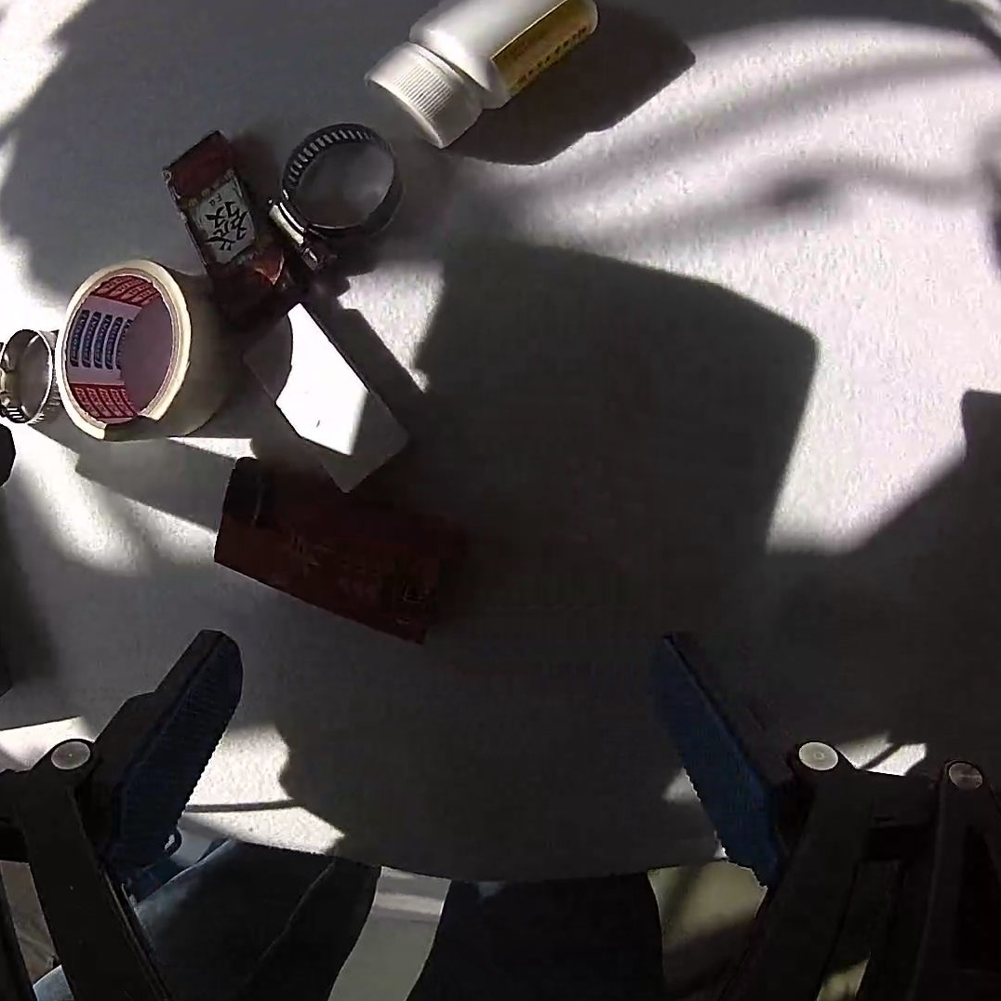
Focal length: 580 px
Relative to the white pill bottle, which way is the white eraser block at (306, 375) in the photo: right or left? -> Left.
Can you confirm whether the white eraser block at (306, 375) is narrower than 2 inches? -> Yes.
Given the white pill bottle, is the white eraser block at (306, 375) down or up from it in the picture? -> Down.
